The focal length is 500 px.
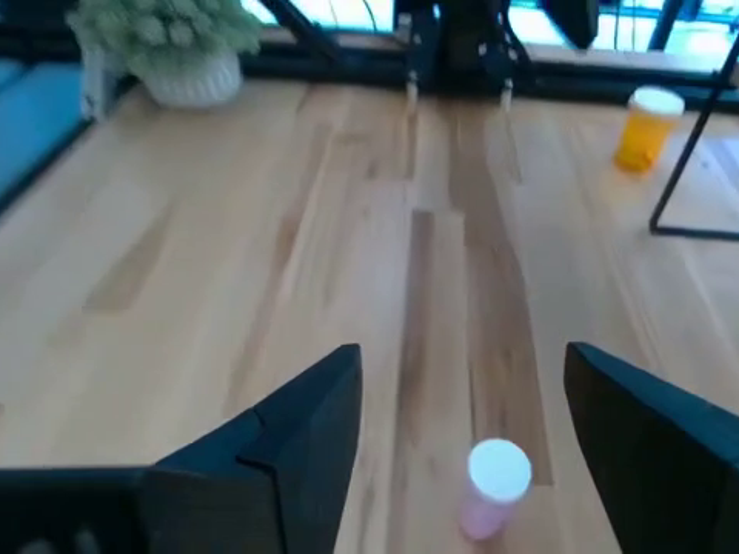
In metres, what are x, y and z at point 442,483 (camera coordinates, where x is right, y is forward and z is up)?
(0.039, 0.258, -0.109)

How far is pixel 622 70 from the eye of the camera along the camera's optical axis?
0.575m

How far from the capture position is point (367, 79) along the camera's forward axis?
1.909ft

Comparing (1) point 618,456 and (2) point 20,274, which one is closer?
(1) point 618,456

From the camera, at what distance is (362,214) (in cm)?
41.7

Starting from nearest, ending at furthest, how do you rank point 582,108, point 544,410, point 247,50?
point 544,410 < point 247,50 < point 582,108

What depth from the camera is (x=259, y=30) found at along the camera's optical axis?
512 mm

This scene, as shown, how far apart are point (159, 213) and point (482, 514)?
33.9 centimetres

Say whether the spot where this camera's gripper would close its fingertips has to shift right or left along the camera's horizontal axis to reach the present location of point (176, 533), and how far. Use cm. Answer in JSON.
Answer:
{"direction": "left", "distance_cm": 3.8}

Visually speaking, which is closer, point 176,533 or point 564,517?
point 176,533

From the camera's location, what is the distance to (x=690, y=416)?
65 mm

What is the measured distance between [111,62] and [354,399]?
52.7cm

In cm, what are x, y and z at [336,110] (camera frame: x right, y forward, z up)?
(-3.4, 54.3, 18.0)

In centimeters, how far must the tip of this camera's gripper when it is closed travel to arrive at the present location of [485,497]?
11.8

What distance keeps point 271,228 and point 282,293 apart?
0.072 m

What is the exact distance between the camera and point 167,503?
0.040 metres

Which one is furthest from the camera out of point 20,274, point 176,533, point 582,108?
point 582,108

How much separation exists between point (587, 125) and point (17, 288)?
534mm

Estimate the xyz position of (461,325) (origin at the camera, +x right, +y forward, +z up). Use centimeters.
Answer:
(6.3, 33.3, -3.3)

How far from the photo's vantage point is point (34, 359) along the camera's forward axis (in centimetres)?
32.0

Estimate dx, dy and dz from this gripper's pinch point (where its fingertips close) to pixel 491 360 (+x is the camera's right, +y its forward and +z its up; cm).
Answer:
(5.7, 20.5, -3.5)

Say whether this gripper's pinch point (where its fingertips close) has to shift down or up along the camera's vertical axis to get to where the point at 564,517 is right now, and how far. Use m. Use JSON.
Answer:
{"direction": "down", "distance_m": 0.104}

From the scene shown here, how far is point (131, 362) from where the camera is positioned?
0.318 metres

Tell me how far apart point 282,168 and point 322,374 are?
40.0 cm

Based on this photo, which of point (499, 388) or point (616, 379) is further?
point (499, 388)

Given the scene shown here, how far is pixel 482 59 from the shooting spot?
0.550 meters

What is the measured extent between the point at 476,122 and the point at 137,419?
420mm
